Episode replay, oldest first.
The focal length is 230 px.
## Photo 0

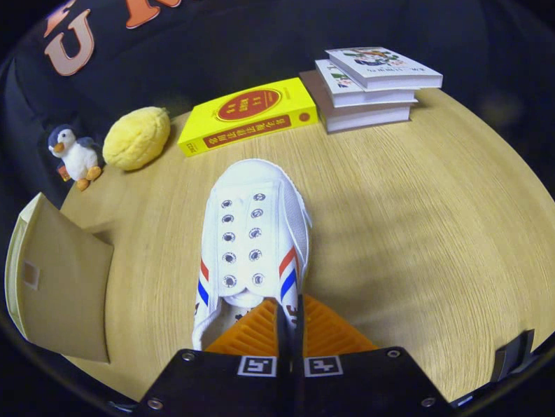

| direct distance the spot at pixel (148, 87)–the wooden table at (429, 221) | 86 centimeters. |
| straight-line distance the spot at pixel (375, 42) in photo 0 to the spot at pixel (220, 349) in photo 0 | 81 centimeters. |
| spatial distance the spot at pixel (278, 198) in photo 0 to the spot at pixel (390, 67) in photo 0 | 39 centimeters. |
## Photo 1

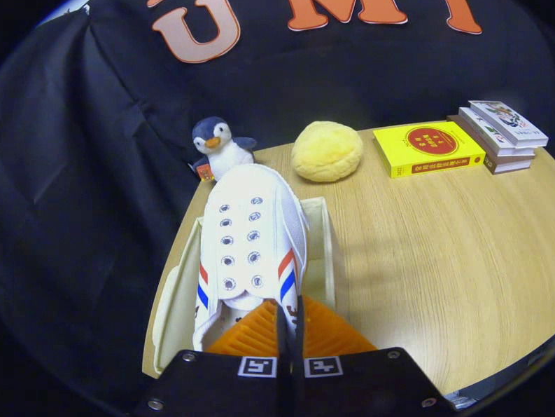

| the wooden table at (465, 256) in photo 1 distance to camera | 30 centimeters. |
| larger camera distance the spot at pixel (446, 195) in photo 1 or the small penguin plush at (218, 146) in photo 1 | The small penguin plush at (218, 146) in photo 1. |
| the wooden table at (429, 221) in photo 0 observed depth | 23 centimeters. |
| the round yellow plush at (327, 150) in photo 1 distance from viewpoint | 47 centimeters. |
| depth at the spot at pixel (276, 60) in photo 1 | 59 centimeters. |
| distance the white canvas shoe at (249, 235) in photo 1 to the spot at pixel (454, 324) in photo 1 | 35 centimeters. |
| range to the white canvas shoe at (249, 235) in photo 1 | 16 centimeters. |
